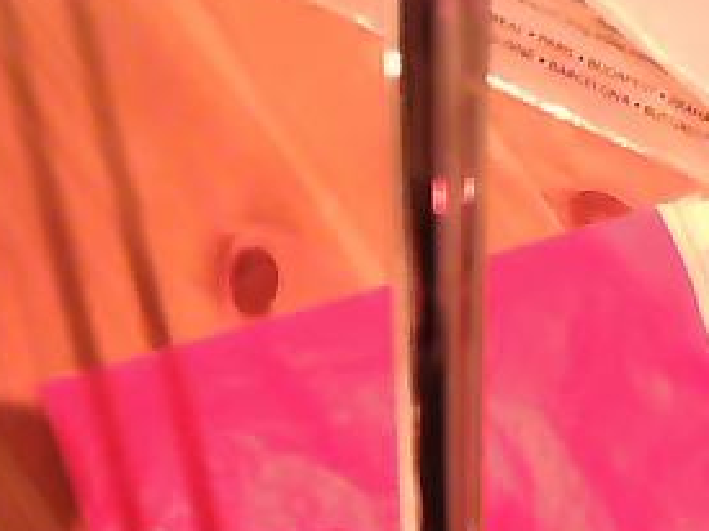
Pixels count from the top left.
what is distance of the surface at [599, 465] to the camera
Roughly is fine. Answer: Around 27 cm.
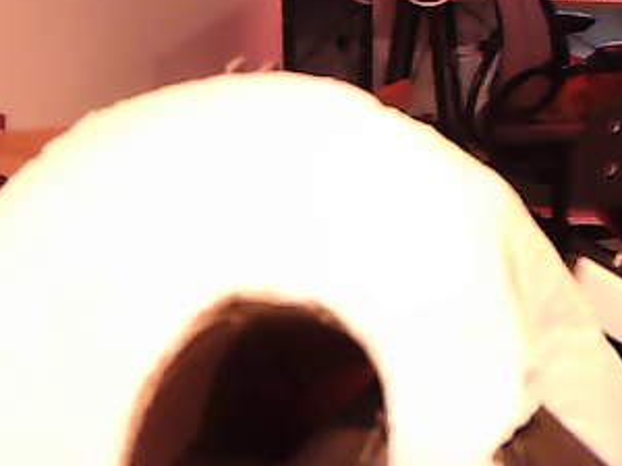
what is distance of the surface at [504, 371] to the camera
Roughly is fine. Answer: Around 10 cm.
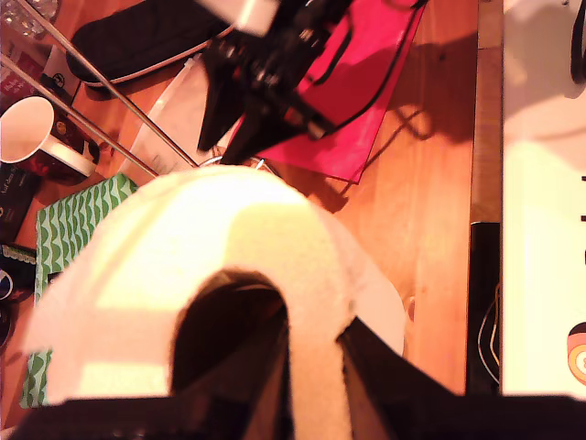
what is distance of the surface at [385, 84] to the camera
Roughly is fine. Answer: Around 44 cm.
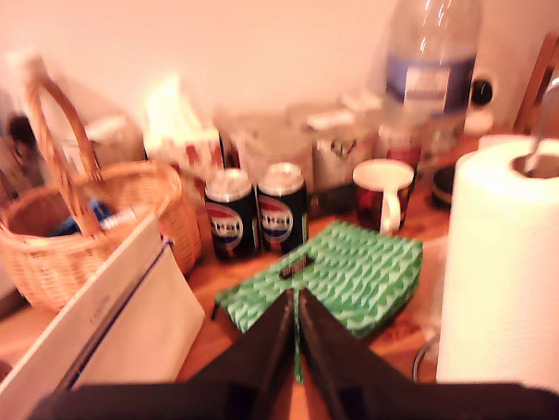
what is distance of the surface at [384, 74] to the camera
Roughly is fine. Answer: Around 83 cm.
